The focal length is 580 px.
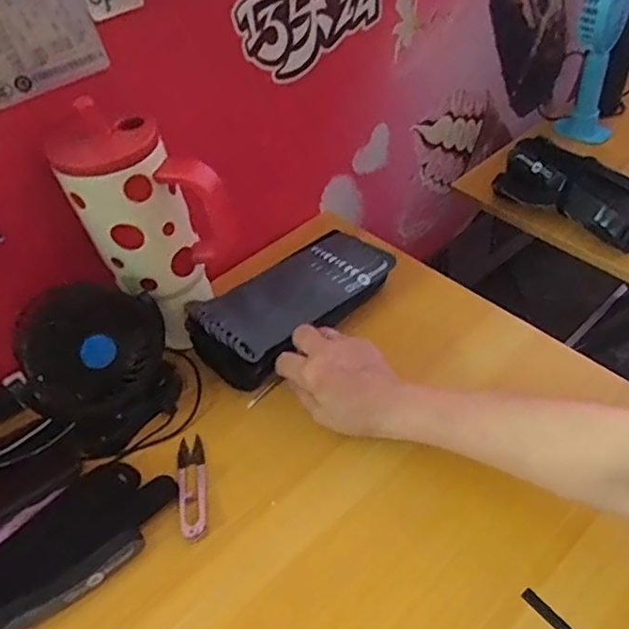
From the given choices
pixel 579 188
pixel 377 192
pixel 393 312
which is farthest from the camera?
pixel 377 192

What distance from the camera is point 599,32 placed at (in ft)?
2.452

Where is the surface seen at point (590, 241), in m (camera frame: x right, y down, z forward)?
(0.348, -0.091, 0.703)

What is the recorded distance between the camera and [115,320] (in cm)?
52.5

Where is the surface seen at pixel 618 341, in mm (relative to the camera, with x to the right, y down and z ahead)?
(651, 56, 1165)

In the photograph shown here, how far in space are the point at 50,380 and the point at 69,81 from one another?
24.0cm

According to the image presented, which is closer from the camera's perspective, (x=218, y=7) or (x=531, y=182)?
(x=218, y=7)

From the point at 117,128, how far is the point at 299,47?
8.76 inches

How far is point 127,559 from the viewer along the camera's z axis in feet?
1.507

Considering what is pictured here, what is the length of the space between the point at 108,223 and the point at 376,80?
1.234ft

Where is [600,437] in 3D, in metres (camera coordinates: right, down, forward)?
(0.188, 0.080, 0.353)

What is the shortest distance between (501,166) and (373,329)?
339mm

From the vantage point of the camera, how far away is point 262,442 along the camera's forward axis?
0.527 meters

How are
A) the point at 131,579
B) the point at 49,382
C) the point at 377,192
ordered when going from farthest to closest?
the point at 377,192
the point at 49,382
the point at 131,579

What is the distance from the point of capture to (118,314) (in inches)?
20.67

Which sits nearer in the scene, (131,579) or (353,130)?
(131,579)

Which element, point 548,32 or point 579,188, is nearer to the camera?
point 579,188

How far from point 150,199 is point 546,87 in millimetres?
702

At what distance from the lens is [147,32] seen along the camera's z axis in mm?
529

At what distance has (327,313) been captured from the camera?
586 millimetres

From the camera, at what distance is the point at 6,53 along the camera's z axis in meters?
0.477

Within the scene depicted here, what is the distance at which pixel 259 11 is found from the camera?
58.2 centimetres
